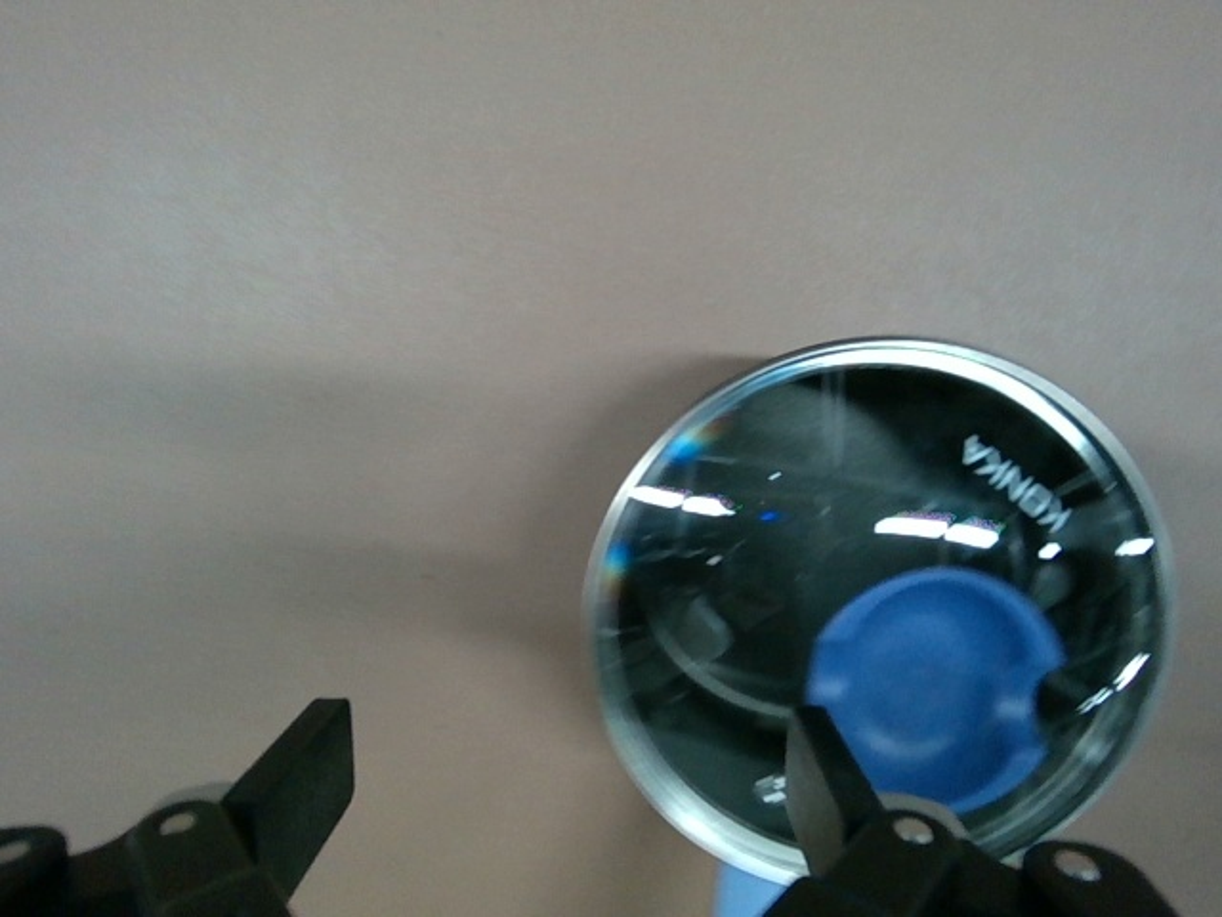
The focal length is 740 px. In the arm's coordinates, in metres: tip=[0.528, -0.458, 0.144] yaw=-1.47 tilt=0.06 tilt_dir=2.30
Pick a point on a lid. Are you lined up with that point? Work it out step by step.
Lid: pixel (839, 516)
Spot straight below the gripper: (591, 652)
Gap right in the picture ~ 0.075 m
Gap up in the picture ~ 0.038 m
Picture right, in the arm's axes = (cos(yaw), sin(yaw)) = (cos(-1.47), sin(-1.47)) = (0.101, -0.995)
Picture up, in the arm's axes = (-sin(yaw), cos(yaw)) = (0.995, 0.101)
Move = gap right * picture right + gap up * picture up = 0.075 * (0.101, -0.995) + 0.038 * (0.995, 0.101) = (0.045, -0.071) m
New position = tip + move = (0.528, -0.458) + (0.045, -0.071) = (0.573, -0.529) m
Length of the move = sqrt(0.045**2 + (-0.071)**2) = 0.084 m
Lined up (within 0.02 m)? 0.084 >= 0.02, so no
